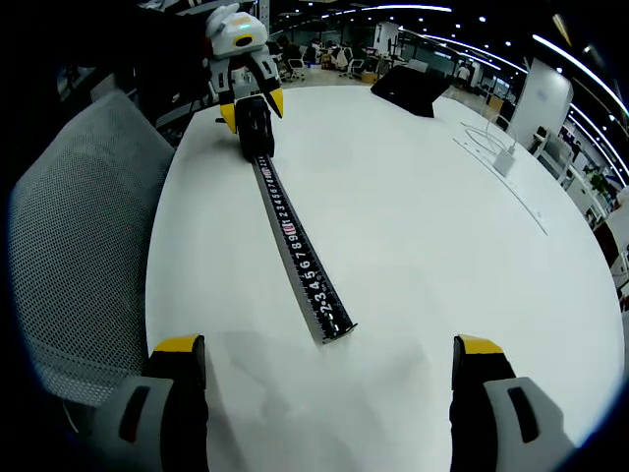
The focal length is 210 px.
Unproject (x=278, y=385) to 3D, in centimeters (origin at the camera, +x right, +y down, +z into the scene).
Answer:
(-3.1, 10.2, 12.0)

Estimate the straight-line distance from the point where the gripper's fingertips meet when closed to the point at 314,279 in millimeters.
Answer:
47

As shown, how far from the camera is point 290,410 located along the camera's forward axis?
109 mm

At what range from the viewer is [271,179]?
0.229m

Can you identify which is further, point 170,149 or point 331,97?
point 331,97

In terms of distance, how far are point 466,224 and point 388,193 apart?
0.108 m

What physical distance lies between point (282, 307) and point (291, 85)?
429.4 centimetres

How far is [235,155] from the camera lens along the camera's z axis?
283 millimetres

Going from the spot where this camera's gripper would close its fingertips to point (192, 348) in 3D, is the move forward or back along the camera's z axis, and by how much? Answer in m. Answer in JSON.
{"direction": "back", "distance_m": 0.045}

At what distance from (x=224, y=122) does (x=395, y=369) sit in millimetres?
519

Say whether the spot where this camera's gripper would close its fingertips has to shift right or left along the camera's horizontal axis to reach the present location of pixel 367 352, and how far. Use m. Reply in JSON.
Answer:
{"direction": "right", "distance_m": 0.029}

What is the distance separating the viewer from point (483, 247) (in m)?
0.195

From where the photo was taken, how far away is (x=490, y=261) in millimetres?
184

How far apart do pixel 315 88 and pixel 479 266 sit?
2.222 feet

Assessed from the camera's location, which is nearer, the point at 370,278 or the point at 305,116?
the point at 370,278

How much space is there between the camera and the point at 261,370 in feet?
0.414

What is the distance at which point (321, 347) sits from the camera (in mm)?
139

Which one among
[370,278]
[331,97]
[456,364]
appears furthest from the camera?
[331,97]

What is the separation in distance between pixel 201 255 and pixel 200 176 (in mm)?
144

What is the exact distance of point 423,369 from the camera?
126 mm

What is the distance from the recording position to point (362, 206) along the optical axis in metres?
0.221

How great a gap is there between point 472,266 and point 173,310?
0.976ft

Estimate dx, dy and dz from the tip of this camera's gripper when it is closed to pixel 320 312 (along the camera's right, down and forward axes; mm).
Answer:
(-5, -13, 14)

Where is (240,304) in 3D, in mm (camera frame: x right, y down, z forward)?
(-67, 51, 155)

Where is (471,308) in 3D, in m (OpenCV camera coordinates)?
(0.140, 0.063, 0.154)

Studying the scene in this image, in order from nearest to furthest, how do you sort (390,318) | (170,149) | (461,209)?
(390,318)
(461,209)
(170,149)

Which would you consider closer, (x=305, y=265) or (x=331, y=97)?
(x=305, y=265)
